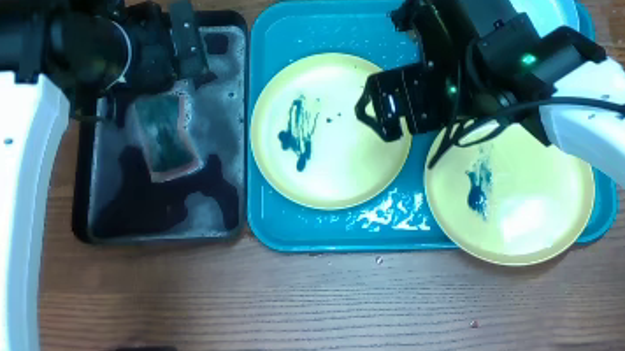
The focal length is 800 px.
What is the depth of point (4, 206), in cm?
43.1
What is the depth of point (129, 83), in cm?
65.3
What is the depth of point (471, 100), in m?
0.719
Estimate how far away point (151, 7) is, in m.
0.653
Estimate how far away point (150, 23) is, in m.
0.653
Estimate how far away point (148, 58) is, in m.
0.651
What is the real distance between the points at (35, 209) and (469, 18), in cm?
36.0
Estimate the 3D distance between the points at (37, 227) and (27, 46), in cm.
10.5
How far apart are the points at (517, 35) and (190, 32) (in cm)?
27.0
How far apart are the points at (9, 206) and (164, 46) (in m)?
0.238
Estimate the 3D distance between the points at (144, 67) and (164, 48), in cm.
2.2
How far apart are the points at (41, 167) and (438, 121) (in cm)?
38.4
